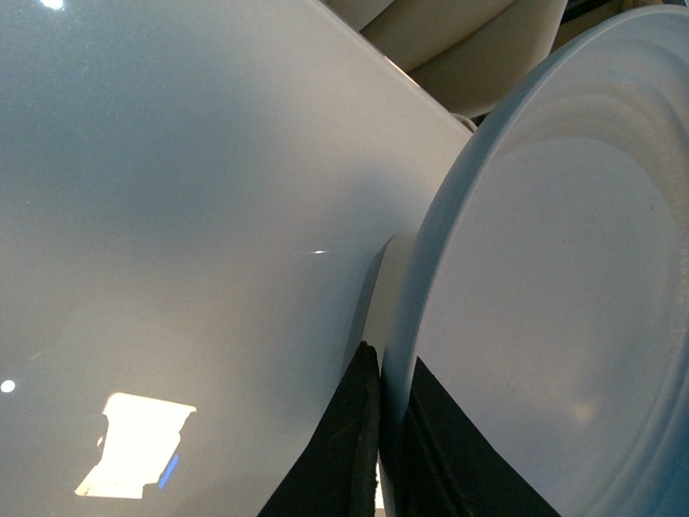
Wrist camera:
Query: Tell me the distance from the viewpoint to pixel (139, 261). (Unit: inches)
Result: Around 13.6 inches.
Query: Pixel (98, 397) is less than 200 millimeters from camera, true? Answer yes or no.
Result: No.
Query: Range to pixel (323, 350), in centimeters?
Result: Close to 44.4 centimeters.
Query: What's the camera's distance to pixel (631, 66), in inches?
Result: Approximately 5.2 inches.
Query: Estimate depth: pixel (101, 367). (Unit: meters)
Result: The depth is 0.323 meters.
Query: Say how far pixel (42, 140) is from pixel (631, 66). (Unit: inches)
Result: About 14.1 inches apart.
